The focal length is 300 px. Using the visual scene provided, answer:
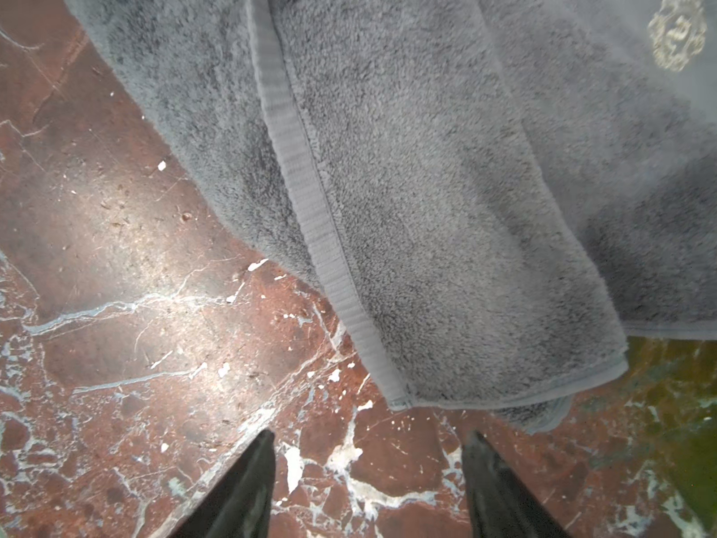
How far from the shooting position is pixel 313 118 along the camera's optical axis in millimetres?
153

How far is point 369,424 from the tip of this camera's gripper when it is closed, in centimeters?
11.4

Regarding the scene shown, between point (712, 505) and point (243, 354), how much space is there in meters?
0.377

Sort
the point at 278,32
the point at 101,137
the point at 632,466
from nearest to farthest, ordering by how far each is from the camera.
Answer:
1. the point at 278,32
2. the point at 101,137
3. the point at 632,466

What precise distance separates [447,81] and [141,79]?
0.535 ft

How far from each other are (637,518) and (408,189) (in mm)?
296

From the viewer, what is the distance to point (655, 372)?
22.1cm

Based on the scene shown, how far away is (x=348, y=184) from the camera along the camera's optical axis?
157 millimetres

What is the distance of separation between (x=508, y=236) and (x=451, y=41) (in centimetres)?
9.6

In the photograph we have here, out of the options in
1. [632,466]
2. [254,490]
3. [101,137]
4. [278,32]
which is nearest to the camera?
[254,490]

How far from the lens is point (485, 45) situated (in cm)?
15.3

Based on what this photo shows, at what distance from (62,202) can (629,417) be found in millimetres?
397

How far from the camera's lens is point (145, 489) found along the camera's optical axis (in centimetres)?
18.5

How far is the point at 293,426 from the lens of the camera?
193mm

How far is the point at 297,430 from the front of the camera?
194 mm

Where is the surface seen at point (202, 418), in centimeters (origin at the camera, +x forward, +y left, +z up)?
(18.7, 9.5, -8.6)

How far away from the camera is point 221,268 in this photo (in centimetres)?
18.4

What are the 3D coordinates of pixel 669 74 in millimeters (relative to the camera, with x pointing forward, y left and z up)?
(210, -221, 129)

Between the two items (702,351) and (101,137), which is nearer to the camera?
(101,137)

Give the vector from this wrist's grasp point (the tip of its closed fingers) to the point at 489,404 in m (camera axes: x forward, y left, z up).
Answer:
(0.067, -0.070, -0.017)

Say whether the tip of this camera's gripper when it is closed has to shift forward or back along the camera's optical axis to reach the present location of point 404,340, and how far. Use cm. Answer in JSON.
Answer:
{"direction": "forward", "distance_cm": 7.1}

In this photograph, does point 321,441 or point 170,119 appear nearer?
point 170,119

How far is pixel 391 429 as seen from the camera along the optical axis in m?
0.200

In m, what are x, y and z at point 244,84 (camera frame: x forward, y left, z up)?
(0.158, 0.059, 0.088)

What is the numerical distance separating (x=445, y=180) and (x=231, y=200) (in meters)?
0.117

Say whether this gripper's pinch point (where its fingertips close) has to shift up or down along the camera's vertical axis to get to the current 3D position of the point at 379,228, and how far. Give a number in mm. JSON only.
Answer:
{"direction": "up", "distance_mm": 71}
